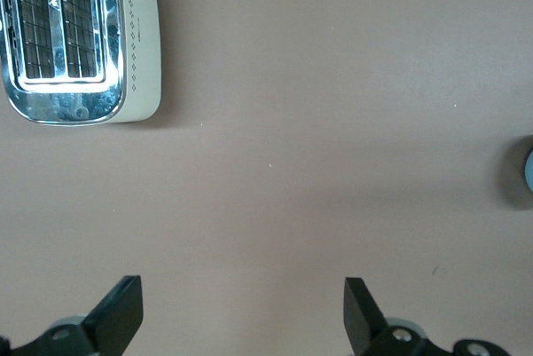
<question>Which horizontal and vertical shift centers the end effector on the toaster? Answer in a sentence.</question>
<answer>Relative to where the gripper currently aims, the toaster lies 23 centimetres left and 24 centimetres up.</answer>
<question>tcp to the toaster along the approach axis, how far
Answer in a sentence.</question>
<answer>Measured along the approach axis, the fingertips are short of the toaster by 30 centimetres.</answer>
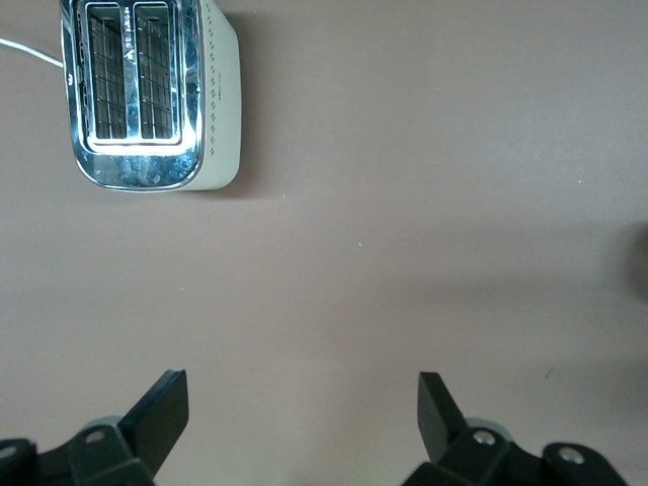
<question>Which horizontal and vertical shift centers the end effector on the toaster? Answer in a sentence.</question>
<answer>Relative to where the gripper currently aims, the toaster lies 19 centimetres left and 24 centimetres up.</answer>
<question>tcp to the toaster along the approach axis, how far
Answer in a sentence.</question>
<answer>Measured along the approach axis, the fingertips are short of the toaster by 31 centimetres.</answer>
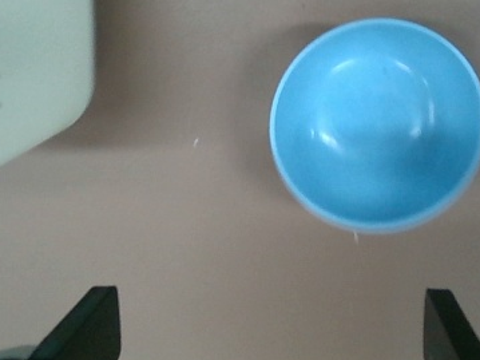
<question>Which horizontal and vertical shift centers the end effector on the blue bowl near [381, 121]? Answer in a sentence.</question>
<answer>Relative to where the gripper currently aims, the blue bowl lies 6 centimetres right and 5 centimetres up.</answer>
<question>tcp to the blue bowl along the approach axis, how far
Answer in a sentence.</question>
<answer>Measured along the approach axis, the fingertips are short of the blue bowl by 19 centimetres.</answer>
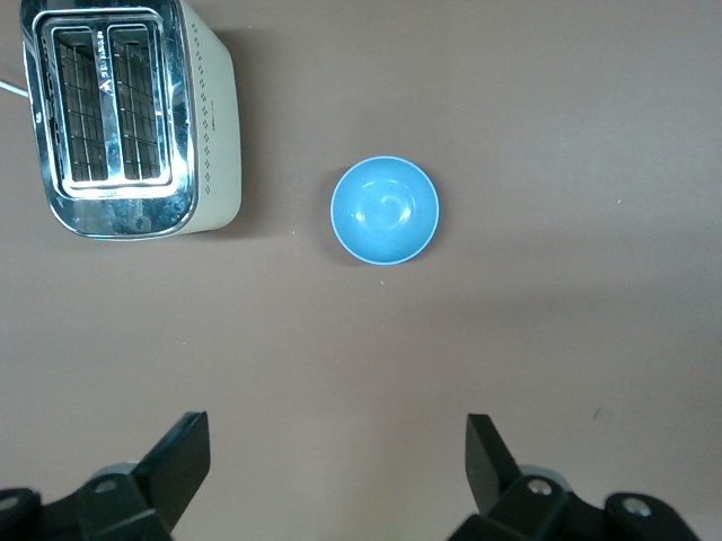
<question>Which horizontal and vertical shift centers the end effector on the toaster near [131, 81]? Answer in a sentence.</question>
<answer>Relative to where the gripper currently aims, the toaster lies 23 centimetres left and 23 centimetres up.</answer>
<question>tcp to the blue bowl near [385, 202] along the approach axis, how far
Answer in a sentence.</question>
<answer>Measured along the approach axis, the fingertips are short of the blue bowl by 43 centimetres.</answer>
